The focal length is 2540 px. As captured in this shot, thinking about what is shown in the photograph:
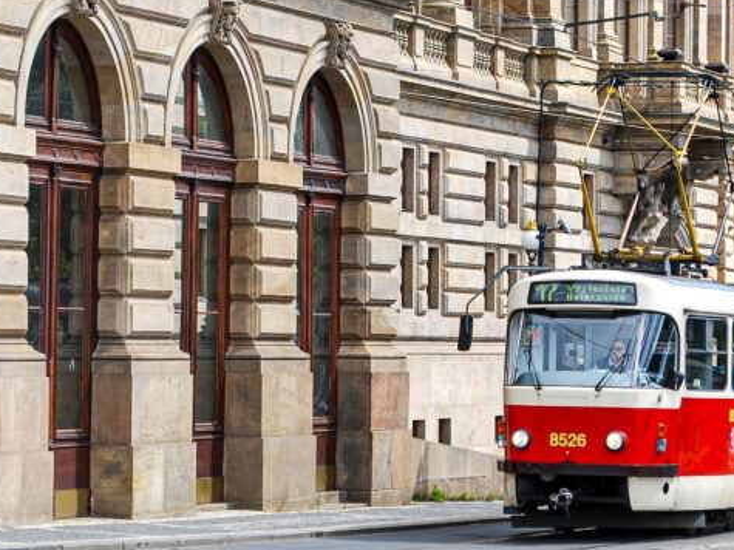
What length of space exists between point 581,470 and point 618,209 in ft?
78.5

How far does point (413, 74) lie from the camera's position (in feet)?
141

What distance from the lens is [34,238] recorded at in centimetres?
2926

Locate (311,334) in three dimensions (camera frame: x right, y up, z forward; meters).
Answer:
(-0.79, -0.85, 36.20)

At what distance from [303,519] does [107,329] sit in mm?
3716

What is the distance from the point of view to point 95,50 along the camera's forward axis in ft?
99.0

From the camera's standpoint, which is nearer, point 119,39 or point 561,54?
point 119,39

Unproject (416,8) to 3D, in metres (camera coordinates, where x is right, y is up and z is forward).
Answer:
(0.87, 4.71, 44.75)

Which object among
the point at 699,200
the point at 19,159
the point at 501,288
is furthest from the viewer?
the point at 699,200

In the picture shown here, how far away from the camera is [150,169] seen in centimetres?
3094

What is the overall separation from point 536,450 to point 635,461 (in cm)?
118

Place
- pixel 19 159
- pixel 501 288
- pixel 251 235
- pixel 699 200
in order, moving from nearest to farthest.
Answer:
pixel 19 159
pixel 251 235
pixel 501 288
pixel 699 200

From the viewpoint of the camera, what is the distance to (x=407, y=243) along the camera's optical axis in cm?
4415

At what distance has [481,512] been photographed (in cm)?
3614

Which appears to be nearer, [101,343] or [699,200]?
[101,343]

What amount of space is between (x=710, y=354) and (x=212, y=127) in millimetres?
7171

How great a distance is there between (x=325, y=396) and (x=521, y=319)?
6.71 m

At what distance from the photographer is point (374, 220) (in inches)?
1453

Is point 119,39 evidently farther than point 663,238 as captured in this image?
No

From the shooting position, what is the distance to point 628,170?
175 feet

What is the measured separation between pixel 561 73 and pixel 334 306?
14.4 m

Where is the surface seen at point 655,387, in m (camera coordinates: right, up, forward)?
(3.42, -1.33, 29.98)

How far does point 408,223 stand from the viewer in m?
43.8
